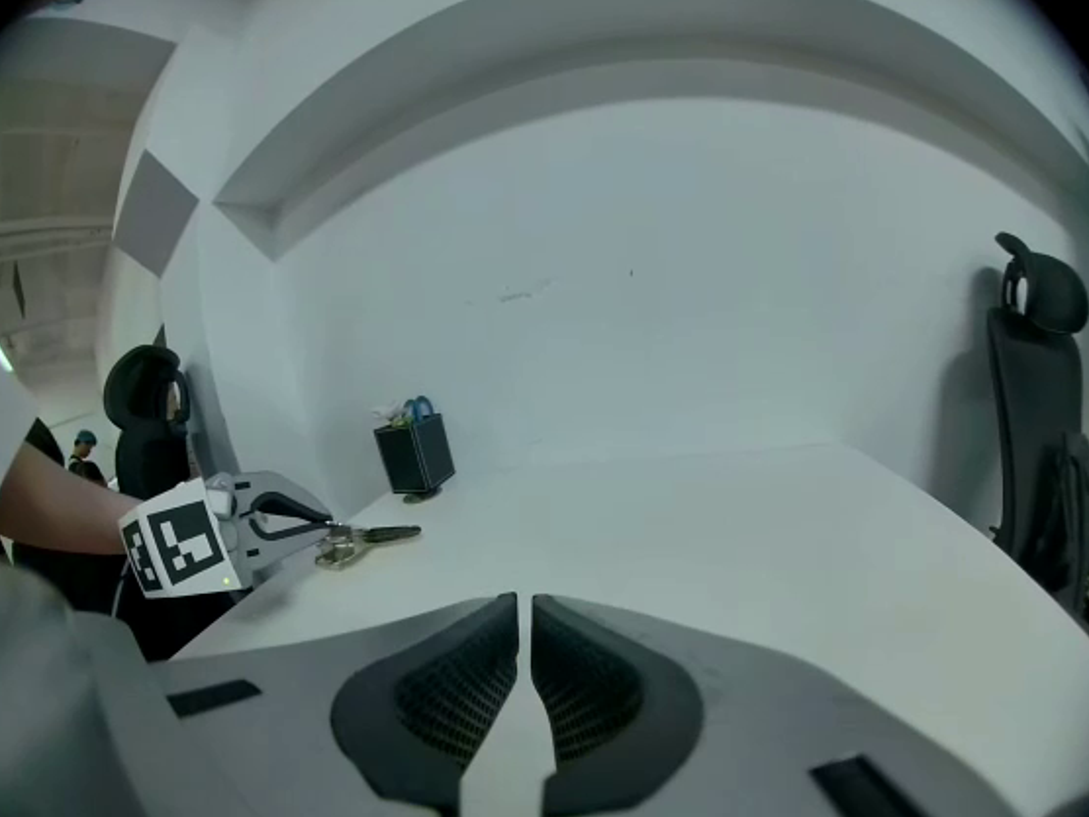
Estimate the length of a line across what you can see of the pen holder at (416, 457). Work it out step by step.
Real size ≈ 11.8 cm
Edge pixels: (385, 466), (449, 449)
Size in pixels = √((449 - 385)² + (466 - 449)²) = 66 px
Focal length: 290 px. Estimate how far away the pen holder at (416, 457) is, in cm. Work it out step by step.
Depth = focal length × real size / size in pixels = 290 × 11.8 / 66 = 51.8 cm
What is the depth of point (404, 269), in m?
0.481
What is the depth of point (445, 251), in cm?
45.2
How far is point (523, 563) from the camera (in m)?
0.292
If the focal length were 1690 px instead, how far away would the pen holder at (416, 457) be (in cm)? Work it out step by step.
Depth = focal length × real size / size in pixels = 1690 × 11.8 / 66 = 302.2 cm
